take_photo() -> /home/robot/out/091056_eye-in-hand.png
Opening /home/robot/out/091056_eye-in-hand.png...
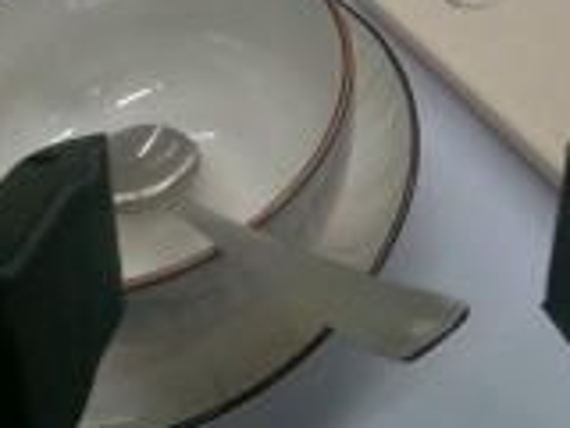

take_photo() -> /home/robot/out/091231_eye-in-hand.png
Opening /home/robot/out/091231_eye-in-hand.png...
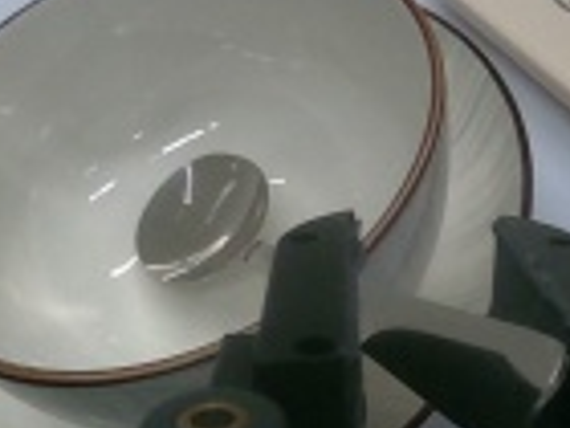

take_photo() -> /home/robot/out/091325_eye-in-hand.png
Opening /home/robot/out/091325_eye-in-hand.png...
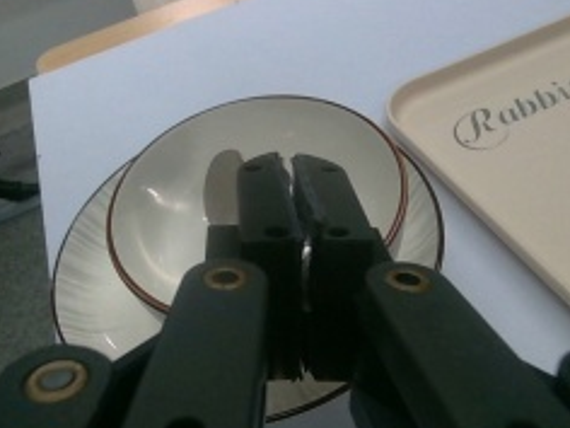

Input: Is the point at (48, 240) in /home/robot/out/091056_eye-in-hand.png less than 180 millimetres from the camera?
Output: yes
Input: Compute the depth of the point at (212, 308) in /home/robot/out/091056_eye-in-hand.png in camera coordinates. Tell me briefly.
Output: Looks like 168 millimetres.
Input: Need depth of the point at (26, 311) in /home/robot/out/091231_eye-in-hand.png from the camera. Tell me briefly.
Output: Looks like 200 millimetres.
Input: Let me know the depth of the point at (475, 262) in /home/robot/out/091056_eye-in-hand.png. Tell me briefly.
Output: 226 millimetres from the camera.
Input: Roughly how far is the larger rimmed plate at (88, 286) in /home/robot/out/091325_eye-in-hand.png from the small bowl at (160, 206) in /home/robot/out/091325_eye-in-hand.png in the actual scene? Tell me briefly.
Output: Just about 57 millimetres.
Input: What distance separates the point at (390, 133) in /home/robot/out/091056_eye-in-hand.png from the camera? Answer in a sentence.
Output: It's roughly 221 millimetres from the lens.
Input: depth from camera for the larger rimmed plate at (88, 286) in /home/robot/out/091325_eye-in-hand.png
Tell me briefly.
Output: Roughly 245 millimetres from the viewpoint.
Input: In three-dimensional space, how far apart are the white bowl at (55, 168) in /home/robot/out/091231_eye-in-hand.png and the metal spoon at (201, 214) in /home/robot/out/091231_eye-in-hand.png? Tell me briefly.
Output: About 37 millimetres, straight-line.
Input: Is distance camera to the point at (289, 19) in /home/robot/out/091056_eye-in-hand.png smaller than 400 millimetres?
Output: yes
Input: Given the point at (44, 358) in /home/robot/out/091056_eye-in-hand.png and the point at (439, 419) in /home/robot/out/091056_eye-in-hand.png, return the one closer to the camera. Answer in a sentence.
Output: Pretty sure it's the point at (44, 358) in /home/robot/out/091056_eye-in-hand.png.
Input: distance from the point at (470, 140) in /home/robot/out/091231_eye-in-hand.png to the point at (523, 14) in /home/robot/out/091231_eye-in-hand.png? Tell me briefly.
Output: Estimated: 82 millimetres.
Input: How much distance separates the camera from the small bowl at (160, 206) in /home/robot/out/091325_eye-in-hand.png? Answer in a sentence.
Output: That's 228 millimetres.
